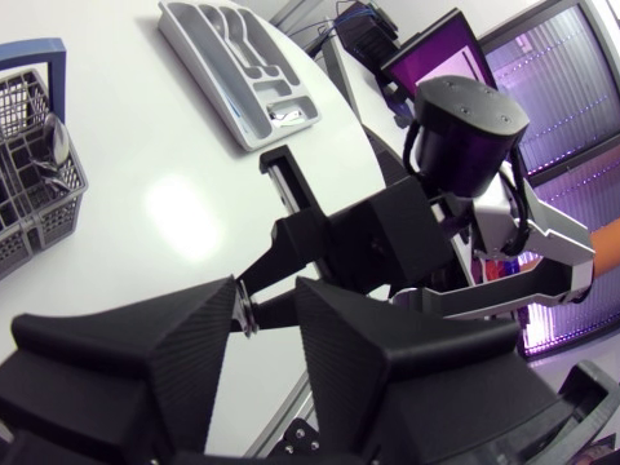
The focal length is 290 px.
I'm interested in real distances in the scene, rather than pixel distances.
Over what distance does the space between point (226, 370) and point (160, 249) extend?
17.7 centimetres

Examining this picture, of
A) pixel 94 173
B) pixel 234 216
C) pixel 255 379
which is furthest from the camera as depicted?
pixel 234 216

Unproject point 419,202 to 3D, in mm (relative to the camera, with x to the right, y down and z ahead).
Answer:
(49, -13, 124)

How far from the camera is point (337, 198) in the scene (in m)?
0.649

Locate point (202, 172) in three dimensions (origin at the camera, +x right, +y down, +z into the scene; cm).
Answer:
(-15.9, -8.9, 40.6)

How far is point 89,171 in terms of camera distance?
27.7cm

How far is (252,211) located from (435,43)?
3.509ft

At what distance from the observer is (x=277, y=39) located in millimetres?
723

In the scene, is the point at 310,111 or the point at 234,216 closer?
the point at 234,216

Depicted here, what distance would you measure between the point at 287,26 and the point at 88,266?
0.904 metres

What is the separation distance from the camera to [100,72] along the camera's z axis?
30.8cm

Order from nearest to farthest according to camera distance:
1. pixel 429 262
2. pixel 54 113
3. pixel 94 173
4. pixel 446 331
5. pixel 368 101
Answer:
pixel 446 331 → pixel 429 262 → pixel 54 113 → pixel 94 173 → pixel 368 101

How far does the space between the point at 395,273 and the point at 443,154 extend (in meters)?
0.072

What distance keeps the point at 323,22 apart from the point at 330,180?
3.392ft

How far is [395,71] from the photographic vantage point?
1062mm

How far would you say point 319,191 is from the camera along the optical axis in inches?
23.88

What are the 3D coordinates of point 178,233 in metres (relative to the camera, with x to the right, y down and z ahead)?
(-0.169, 0.003, 0.351)

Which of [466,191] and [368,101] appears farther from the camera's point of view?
[368,101]

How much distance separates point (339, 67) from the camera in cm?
111.5

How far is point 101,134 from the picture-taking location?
297mm

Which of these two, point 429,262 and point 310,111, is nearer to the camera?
point 429,262

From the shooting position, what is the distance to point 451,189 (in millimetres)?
159

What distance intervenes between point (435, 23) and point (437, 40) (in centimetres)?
7.5
